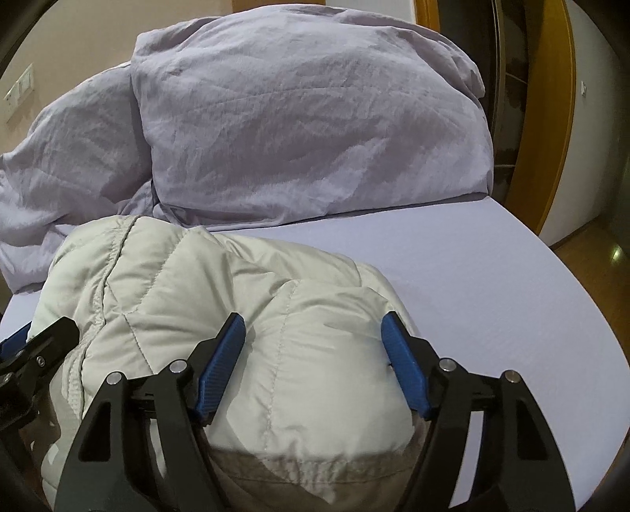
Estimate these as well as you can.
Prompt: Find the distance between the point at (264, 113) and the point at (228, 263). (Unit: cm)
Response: 18.5 cm

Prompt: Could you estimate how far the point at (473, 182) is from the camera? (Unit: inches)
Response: 11.8 in

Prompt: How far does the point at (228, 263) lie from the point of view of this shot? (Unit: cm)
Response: 13.7 cm

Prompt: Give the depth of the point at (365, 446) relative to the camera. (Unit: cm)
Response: 6.6 cm

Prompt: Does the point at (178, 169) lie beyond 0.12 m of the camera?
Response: Yes

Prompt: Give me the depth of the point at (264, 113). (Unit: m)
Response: 0.227 m

